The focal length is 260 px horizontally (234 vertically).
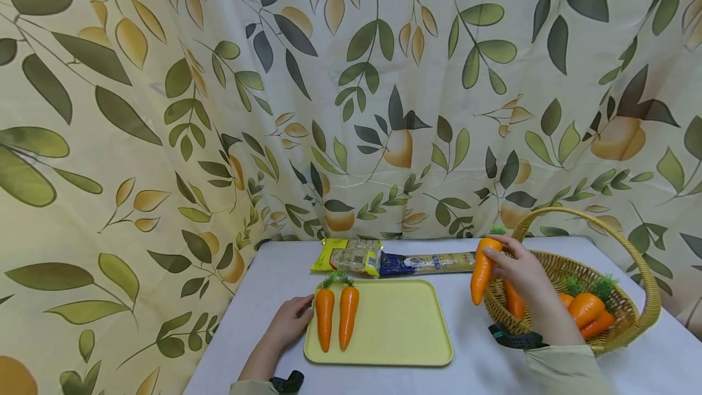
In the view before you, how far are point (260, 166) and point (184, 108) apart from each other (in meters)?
0.278

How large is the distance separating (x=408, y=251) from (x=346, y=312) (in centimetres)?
26.2

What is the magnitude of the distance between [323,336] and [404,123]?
0.570m

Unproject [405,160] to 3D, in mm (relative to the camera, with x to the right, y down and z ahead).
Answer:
(173, -108, 688)

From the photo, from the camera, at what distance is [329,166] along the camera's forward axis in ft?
2.317

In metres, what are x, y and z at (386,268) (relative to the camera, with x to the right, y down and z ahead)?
(0.126, 0.210, 0.709)

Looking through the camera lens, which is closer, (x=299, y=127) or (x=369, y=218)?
(x=299, y=127)

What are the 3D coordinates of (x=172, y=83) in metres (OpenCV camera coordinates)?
(-0.309, -0.235, 0.486)

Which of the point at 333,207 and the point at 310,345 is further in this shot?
the point at 333,207

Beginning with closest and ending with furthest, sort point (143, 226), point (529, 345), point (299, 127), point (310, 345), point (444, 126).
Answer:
1. point (529, 345)
2. point (143, 226)
3. point (310, 345)
4. point (444, 126)
5. point (299, 127)

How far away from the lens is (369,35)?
0.531 meters

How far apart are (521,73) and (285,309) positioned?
759 millimetres

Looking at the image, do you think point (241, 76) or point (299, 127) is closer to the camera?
point (241, 76)

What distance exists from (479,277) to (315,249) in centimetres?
50.5

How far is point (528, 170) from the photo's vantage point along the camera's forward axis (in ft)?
2.193

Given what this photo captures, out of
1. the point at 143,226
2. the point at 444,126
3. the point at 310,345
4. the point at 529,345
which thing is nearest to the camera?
the point at 529,345

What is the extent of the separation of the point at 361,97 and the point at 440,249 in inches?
19.98

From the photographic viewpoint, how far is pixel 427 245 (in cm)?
78.7

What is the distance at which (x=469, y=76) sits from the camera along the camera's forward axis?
0.558m

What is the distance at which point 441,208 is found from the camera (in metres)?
0.743

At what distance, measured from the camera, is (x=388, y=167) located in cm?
70.4

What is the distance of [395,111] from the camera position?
0.624m

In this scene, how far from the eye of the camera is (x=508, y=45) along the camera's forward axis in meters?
0.512
